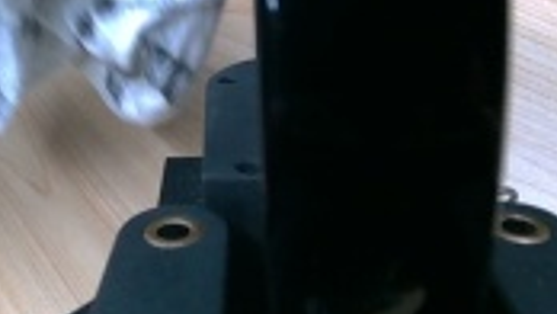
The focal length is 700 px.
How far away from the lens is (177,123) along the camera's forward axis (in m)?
0.30

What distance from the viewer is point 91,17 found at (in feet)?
0.76

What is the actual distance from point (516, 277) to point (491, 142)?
2.1cm

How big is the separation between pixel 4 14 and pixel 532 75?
0.649ft

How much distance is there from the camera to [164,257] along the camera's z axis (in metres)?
0.07

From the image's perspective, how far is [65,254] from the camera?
26.9 centimetres

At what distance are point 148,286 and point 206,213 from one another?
0.045 ft

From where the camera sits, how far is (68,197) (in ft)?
0.93

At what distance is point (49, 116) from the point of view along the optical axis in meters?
0.31

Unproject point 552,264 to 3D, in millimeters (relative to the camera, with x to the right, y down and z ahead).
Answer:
(26, 10, 71)

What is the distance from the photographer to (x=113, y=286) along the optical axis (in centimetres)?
6.6

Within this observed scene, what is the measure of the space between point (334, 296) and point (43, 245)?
23.4 centimetres

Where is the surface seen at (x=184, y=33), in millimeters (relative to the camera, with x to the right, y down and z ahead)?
(-33, -43, 236)

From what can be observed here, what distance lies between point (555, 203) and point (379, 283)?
0.651 ft

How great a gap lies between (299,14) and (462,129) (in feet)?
0.05

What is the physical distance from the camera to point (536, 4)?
11.52 inches

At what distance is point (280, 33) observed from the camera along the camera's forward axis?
0.161 ft

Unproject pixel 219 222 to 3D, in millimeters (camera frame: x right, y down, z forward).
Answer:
(-6, 7, 76)
